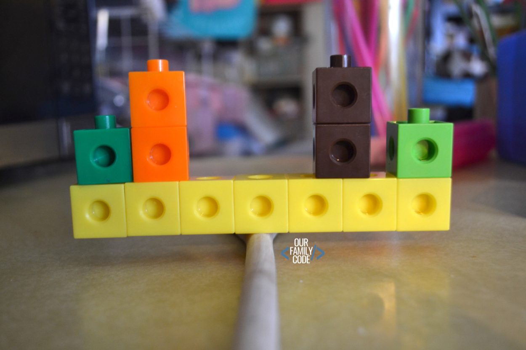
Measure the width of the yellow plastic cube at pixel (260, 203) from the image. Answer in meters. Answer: 0.018 m
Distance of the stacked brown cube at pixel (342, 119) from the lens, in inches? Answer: 8.8 in
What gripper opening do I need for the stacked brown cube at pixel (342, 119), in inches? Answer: 0.8 in
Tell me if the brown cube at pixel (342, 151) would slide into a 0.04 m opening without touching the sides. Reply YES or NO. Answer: YES
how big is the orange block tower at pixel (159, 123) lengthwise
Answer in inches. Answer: 1.6 in
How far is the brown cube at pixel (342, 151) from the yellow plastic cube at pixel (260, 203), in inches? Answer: 1.3 in
